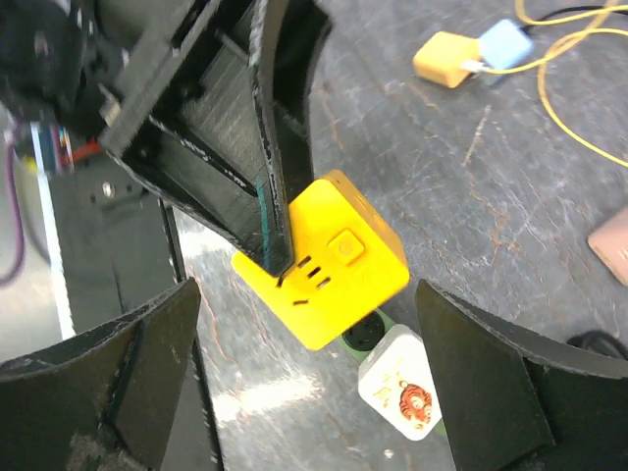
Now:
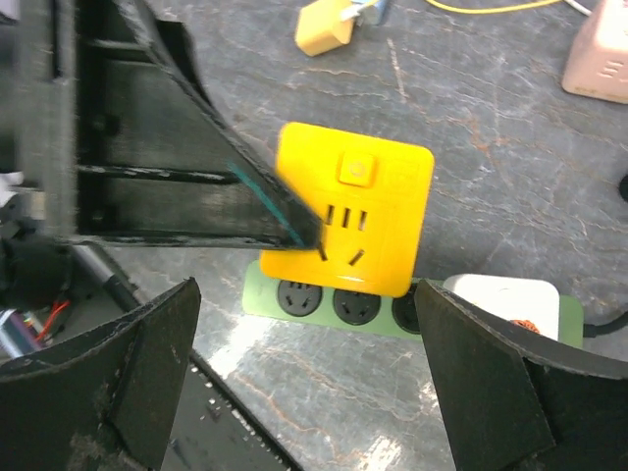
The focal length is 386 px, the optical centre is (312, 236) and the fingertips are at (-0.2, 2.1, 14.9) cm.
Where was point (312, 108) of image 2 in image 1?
[390, 120]
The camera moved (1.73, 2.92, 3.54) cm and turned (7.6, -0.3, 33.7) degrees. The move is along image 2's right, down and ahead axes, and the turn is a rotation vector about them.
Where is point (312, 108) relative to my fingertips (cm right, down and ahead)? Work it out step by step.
Match in image 1: (390, 120)
Lens distortion: small
Without the rotation = (390, 120) rotated by (-7.6, 0.3, -33.7) degrees = (329, 148)
Disparity in y = 148 - 108 = 40 px
Pixels from centre = 148 - 236 = -88 px
Depth = (focal length * move down - pixels from centre * move ahead) / disparity = (386 * 2.92 - (-88) * 3.54) / 40 = (1127.12 - (-311.52)) / 40 = 1438.64 / 40 = 36.0 cm
Right of the camera = (x - centre x) * depth / focal length = (312 - 312) * 36.0 / 386 = 0.0 cm
Down from the camera = (y - centre y) * depth / focal length = (108 - 236) * 36.0 / 386 = -11.9 cm
From the fingertips = (right, down, depth) - fingertips = (0.0, -11.9, 36.0) - (-0.2, 2.1, 14.9) = (0.2, -14.0, 21.1) cm
Between the fingers? no
